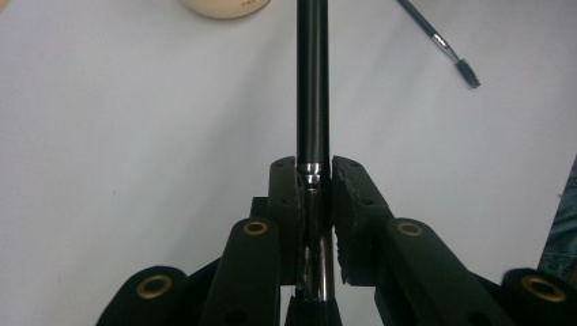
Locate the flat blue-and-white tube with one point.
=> I can't find the flat blue-and-white tube in this picture.
Between the black tube at (x=312, y=82) and the point at (x=517, y=185), how much farther out is the latter?
=> With the black tube at (x=312, y=82) set to zero depth, the point at (x=517, y=185) sits at 13.4cm.
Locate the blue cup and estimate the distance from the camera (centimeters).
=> I'd need a view that shows the blue cup, and this one doesn't.
